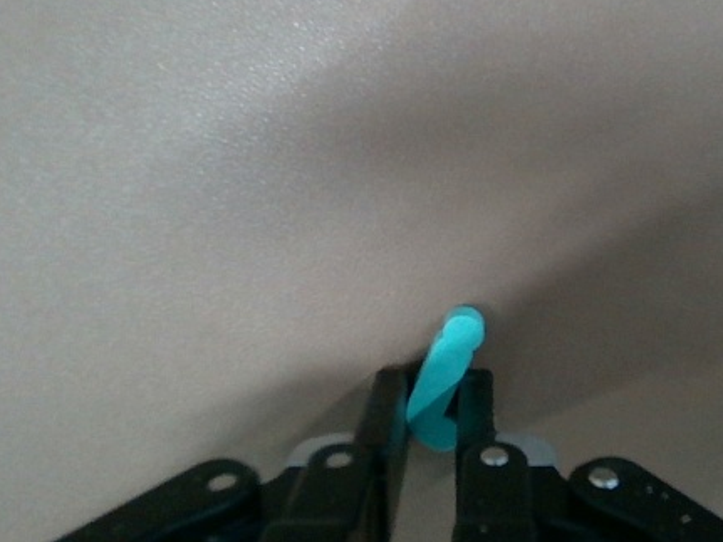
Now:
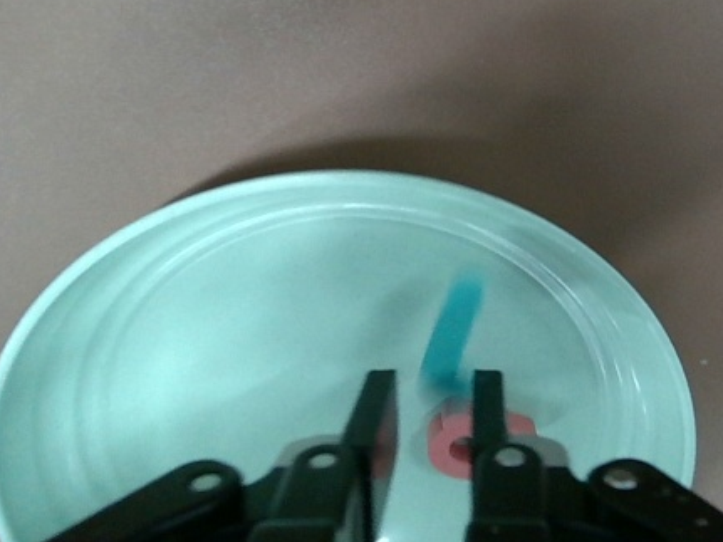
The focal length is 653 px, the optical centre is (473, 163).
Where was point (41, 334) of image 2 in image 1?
out of view
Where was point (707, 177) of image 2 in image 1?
out of view
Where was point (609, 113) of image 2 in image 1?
out of view
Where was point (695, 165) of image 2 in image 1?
out of view
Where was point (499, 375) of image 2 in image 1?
on the gripper
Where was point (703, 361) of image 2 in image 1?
out of view
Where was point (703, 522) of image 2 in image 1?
on the gripper
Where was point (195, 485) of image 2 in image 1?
on the gripper
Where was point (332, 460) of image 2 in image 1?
on the gripper
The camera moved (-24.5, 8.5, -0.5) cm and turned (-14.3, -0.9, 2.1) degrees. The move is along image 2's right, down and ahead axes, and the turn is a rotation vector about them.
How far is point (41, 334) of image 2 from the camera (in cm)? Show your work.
Match in image 1: out of view, so can't triangulate
Depth by eye ≈ 16.2 cm
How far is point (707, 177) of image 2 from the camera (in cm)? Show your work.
Match in image 1: out of view, so can't triangulate
Depth by eye ≈ 18.8 cm
